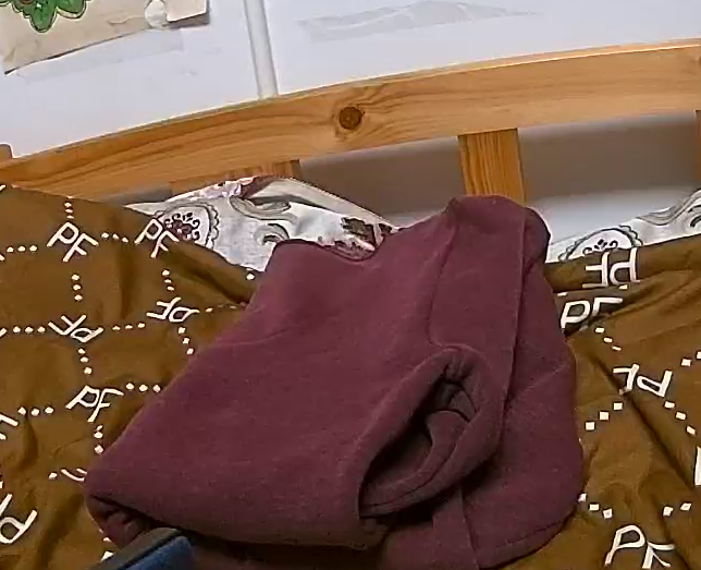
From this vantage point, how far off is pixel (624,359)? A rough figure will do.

Approximately 40 centimeters.

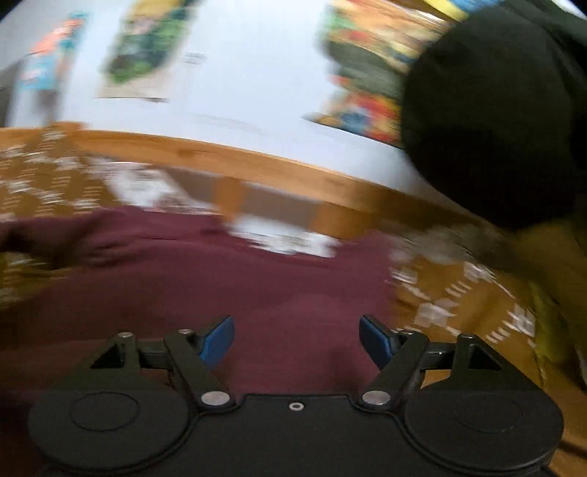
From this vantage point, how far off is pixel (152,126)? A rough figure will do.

Approximately 54 centimeters.

